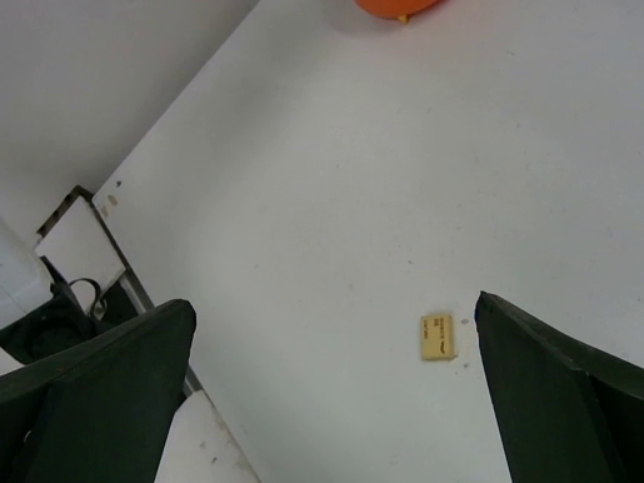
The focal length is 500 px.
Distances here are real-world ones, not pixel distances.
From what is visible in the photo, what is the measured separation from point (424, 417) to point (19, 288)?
0.329 metres

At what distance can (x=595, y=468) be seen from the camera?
0.244 ft

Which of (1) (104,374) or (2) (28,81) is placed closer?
(1) (104,374)

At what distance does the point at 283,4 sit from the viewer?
66.3 cm

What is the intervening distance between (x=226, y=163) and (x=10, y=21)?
301 mm

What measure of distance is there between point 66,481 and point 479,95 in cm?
43.5

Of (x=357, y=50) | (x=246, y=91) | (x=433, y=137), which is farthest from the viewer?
(x=246, y=91)

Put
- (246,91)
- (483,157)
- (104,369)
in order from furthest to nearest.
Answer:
(246,91) > (483,157) > (104,369)

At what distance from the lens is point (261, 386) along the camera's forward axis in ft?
1.442

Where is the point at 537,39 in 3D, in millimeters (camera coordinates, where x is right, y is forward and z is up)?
(193, 431, 182)

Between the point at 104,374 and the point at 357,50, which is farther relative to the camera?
the point at 357,50

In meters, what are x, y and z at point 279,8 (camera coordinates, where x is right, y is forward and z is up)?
(-0.056, 0.664, 0.312)

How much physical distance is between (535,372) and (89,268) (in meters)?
0.638

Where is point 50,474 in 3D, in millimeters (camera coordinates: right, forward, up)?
(-44, 83, -38)

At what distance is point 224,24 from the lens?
2.391 ft

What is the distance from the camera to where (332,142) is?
1.683 feet

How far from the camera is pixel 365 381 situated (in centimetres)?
39.0

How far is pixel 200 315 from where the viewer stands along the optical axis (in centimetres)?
51.3

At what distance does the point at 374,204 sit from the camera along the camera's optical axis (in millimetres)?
453

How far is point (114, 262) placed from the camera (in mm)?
619

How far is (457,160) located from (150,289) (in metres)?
0.368

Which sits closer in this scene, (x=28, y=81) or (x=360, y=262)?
(x=360, y=262)

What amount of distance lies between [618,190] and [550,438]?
0.312 m
